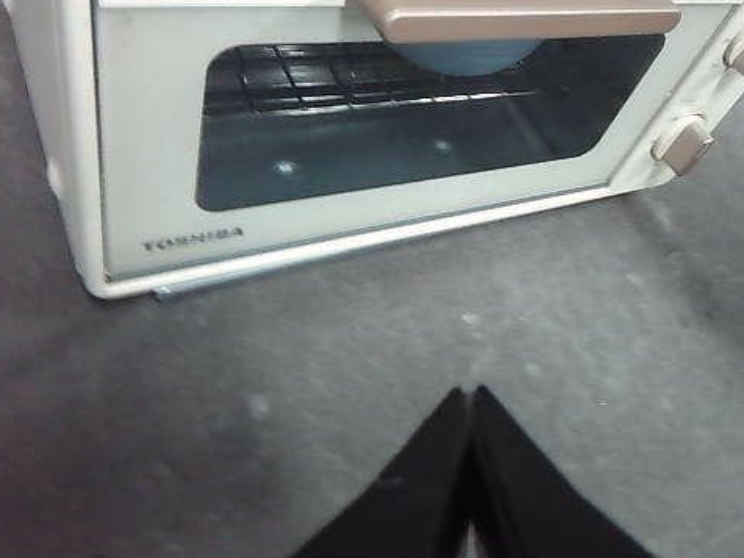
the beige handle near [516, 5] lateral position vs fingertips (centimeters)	1.5 to the right
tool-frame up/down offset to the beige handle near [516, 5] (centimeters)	6.0 up
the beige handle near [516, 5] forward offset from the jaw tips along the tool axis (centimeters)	15.1
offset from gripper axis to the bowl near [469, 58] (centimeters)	0.2 to the left / 3.7 up
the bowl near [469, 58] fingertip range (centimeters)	19.9
